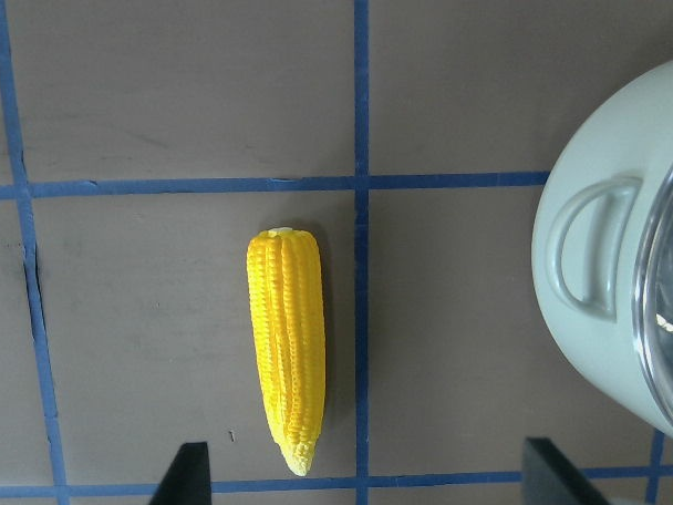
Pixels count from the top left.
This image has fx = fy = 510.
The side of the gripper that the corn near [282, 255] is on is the left.
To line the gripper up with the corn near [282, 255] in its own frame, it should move 37 mm left and 47 mm up.
